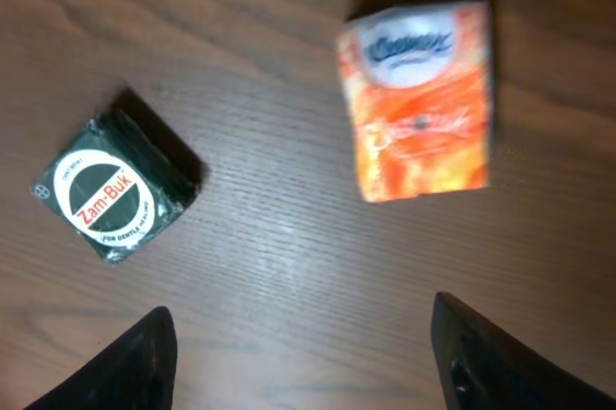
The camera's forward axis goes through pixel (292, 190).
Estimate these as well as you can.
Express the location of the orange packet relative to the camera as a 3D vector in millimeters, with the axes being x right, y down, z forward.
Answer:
[44, -51, 143]
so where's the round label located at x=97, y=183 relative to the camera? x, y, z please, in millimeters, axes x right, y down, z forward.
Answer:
[-98, -3, 198]
